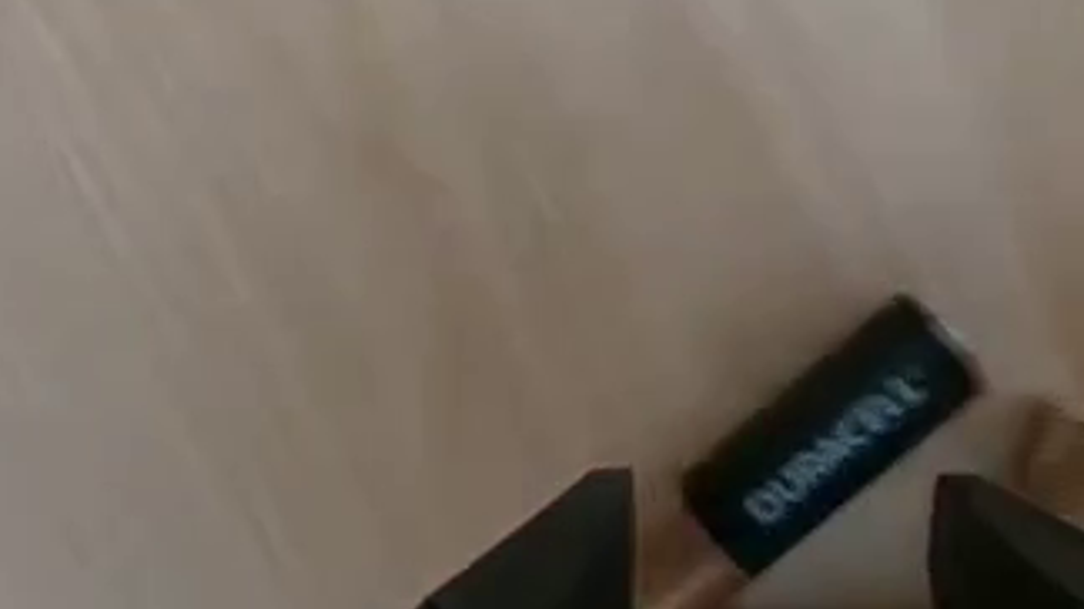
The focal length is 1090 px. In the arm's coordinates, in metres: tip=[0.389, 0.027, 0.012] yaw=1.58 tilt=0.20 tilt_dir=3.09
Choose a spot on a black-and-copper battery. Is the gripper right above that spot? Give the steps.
Black-and-copper battery: pixel (888, 386)
Going straight down, the gripper lands at: (785, 490)
Error right in the picture ≈ 0.010 m
Error up in the picture ≈ 0.011 m
Picture right, in the arm's axes = (cos(yaw), sin(yaw)) = (cos(1.58), sin(1.58)) = (-0.009, 1.000)
Picture up, in the arm's axes = (-sin(yaw), cos(yaw)) = (-1.000, -0.009)
Move = error right × picture right + error up × picture up = 0.010 × (-0.009, 1.000) + 0.011 × (-1.000, -0.009) = (-0.011, 0.010) m
New position = tip + move = (0.389, 0.027) + (-0.011, 0.010) = (0.378, 0.037) m
Length of the move = √((-0.011)² + 0.010²) = 0.015 m
Lined up (within 0.02 m)? 0.015 < 0.02, so yes
